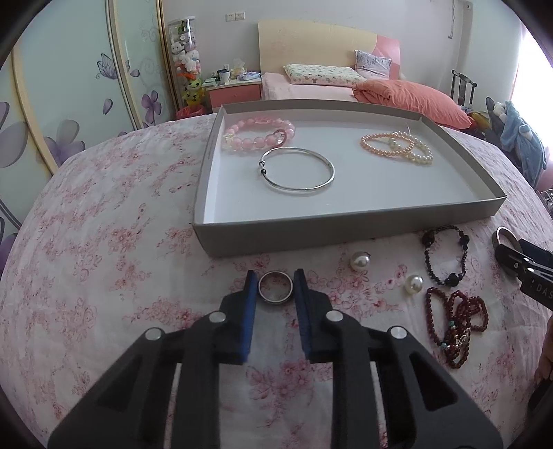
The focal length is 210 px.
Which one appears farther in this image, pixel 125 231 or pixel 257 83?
pixel 257 83

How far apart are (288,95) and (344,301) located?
4.653ft

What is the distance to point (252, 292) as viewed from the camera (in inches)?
3.95

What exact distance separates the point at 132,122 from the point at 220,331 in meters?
1.55

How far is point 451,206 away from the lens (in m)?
0.12

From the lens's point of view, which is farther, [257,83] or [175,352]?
[257,83]

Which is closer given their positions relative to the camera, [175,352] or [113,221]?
[175,352]

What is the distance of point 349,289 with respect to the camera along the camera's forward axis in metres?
0.12

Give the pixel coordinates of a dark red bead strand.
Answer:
(456,325)

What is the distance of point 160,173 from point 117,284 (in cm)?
13.3

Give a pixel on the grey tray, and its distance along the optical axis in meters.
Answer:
[345,228], 0.128 meters

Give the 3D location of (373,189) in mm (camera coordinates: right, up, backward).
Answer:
(91, 33, -181)

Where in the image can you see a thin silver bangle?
[297, 169]

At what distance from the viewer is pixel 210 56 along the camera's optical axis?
1.46m

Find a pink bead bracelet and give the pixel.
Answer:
(259, 137)

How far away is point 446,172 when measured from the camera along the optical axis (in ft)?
0.68

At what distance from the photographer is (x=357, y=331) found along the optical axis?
0.07 meters

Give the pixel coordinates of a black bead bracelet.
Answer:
(445,255)

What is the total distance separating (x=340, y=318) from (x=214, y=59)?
2.23 m

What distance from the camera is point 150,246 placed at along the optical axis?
146 mm

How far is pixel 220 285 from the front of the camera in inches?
5.01

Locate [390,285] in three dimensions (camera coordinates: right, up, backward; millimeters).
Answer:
(77, -40, -123)
